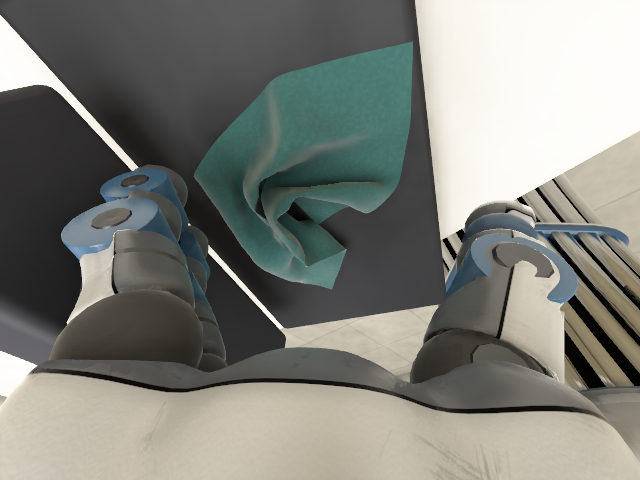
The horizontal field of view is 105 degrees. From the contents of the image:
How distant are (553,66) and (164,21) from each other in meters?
0.194

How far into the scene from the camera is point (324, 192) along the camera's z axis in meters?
0.135

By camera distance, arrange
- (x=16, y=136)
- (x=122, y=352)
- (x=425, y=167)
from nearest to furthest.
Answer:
(x=122, y=352), (x=16, y=136), (x=425, y=167)

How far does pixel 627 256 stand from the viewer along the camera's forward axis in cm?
42.9

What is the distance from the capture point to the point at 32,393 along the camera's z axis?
0.109 feet

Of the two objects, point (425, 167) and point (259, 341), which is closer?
point (425, 167)

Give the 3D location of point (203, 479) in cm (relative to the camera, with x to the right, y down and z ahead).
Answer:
(-1.2, 2.5, 2.6)

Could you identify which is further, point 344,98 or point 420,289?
point 420,289

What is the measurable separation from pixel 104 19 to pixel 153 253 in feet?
0.419

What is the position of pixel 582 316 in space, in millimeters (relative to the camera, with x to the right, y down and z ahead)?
(397, 116, 375)

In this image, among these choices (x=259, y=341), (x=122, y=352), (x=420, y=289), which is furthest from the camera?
(x=420, y=289)

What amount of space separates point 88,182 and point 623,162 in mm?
1436

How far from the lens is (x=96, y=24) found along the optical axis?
0.113 meters

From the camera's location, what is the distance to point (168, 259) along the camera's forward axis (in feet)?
0.205

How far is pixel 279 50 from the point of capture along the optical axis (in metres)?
0.116

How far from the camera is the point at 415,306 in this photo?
0.241 meters

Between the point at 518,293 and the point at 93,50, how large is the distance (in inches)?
7.82

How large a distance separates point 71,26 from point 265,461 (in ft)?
0.607

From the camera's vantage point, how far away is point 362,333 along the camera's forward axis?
1764 millimetres

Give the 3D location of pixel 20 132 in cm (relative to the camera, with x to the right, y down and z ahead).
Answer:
(-10.6, -3.8, 8.8)

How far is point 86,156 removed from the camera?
0.349ft

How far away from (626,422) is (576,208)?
1.456 ft
